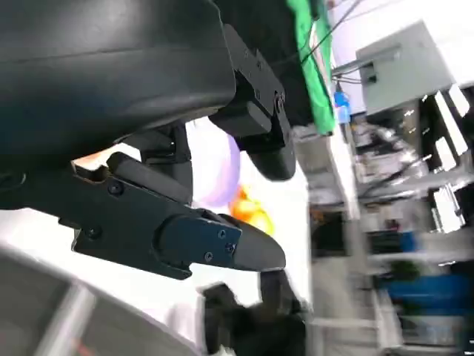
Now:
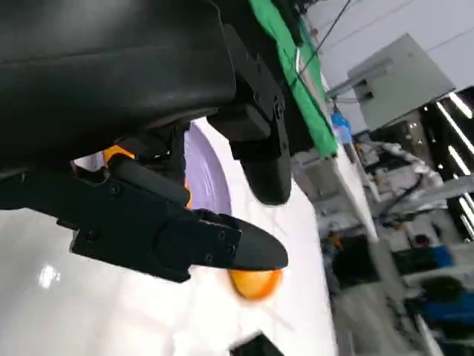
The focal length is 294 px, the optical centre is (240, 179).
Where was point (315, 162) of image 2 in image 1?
[311, 138]
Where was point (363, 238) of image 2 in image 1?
[340, 215]
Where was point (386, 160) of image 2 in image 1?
[378, 144]
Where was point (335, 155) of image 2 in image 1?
[331, 133]
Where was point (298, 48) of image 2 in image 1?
[314, 22]
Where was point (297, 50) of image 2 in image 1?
[312, 25]
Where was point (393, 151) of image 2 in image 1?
[386, 136]
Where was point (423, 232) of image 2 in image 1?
[399, 217]
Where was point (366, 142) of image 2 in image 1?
[362, 123]
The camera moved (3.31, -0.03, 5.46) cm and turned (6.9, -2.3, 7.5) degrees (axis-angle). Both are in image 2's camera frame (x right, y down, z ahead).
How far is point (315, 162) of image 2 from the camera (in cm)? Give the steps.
Same point in image 1: (311, 138)
Lens distortion: small
Corrected for the turn = (311, 138) rotated by (-6.9, 2.3, -7.5) degrees = (319, 164)
Disparity in x = 319 - 315 = 4 px, too small to triangulate
Depth ≈ 105.8 cm
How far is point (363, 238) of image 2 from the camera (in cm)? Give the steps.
Same point in image 1: (340, 215)
Lens distortion: small
Corrected for the turn = (340, 215) rotated by (-6.9, 2.3, -7.5) degrees = (362, 238)
Disparity in x = 362 - 363 = -1 px, too small to triangulate
Depth ≈ 247.0 cm
